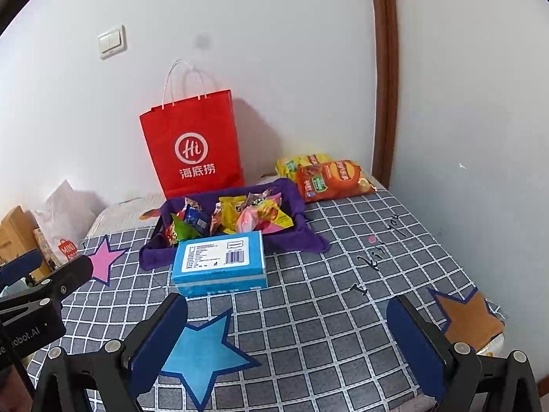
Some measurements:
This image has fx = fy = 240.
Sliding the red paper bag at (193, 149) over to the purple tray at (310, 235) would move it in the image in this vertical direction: down.
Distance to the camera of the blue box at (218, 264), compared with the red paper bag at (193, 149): closer.
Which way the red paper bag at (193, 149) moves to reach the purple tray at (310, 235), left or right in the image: right.
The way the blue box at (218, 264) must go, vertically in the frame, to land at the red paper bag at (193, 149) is up.
